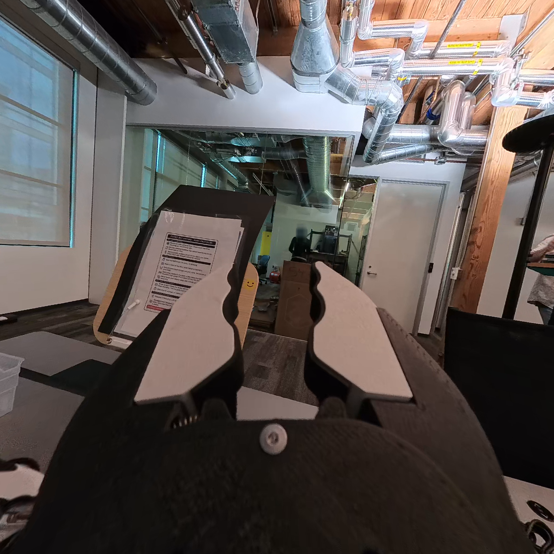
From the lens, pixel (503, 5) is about 2.0 meters away.
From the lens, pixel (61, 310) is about 2.8 meters away.
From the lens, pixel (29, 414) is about 0.4 meters away.
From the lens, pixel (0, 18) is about 2.1 meters away.
